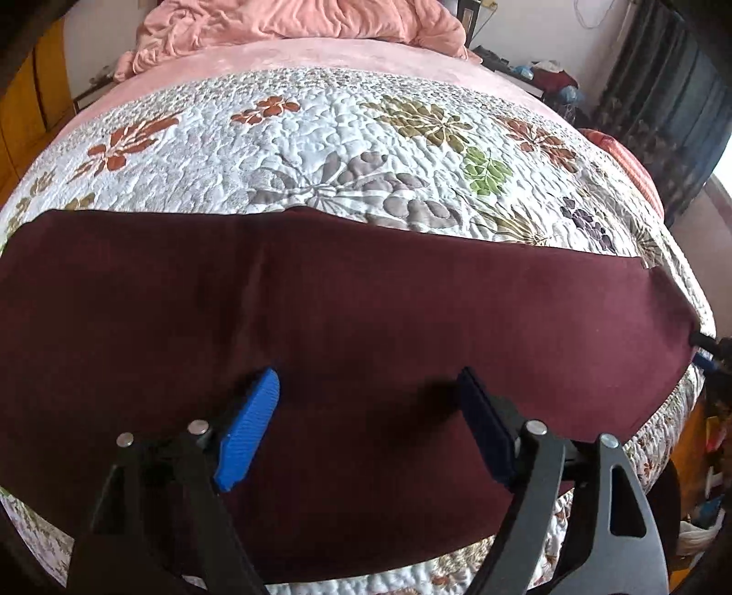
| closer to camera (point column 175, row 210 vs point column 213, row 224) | Point column 213, row 224. |
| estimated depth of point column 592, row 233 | 24cm. |
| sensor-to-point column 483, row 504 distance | 9cm. |
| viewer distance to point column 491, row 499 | 9cm. |
